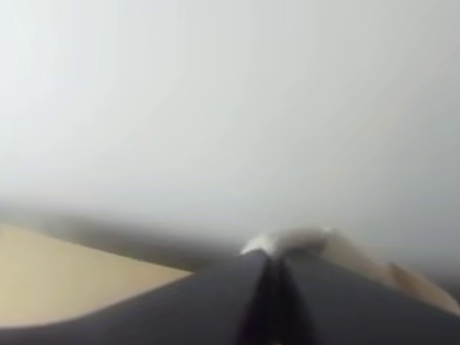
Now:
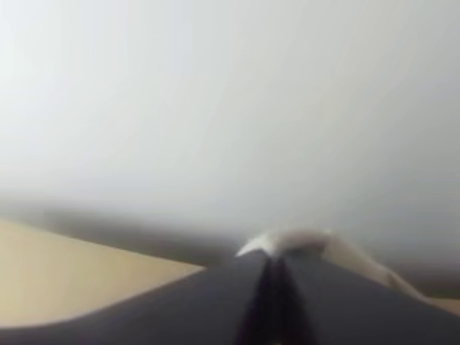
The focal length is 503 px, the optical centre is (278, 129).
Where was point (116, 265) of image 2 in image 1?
[135, 276]
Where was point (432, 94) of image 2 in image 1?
out of view
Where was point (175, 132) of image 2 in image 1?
[199, 141]
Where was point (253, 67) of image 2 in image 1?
[281, 76]
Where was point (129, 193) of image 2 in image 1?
[150, 202]
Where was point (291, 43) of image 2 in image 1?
[321, 50]
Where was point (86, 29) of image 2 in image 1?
[106, 35]
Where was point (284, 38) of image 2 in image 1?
[313, 46]
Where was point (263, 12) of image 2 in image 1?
[292, 18]
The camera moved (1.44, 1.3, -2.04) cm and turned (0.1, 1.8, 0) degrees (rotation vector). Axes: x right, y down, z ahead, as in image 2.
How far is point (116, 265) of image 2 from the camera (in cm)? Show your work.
In image 1: (135, 276)
Lens distortion: too large to triangulate
Estimated depth: about 69.3 cm
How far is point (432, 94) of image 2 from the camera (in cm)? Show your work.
In image 1: out of view, so can't triangulate
Estimated depth: about 53.1 cm
